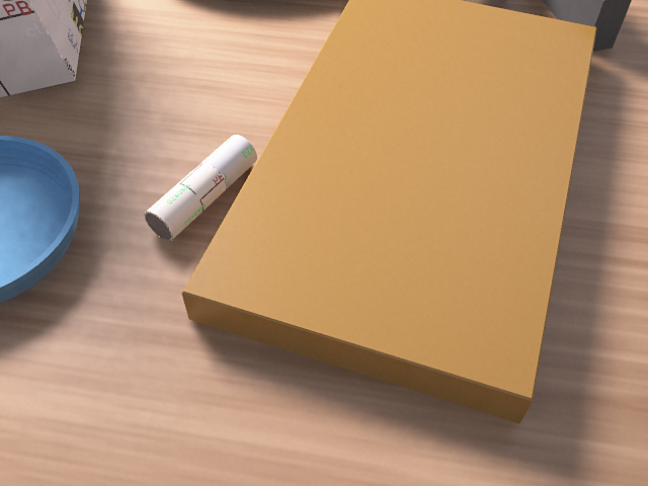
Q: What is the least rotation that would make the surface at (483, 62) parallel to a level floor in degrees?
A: 0
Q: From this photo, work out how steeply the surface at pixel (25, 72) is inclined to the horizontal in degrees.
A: 90
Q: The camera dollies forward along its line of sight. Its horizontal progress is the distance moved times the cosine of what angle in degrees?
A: 52
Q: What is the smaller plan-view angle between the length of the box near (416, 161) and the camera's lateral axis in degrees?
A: 71
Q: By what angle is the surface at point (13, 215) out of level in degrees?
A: 0
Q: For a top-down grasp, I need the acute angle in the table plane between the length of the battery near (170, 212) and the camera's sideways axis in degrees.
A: 55
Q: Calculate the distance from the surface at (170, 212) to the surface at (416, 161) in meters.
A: 0.12
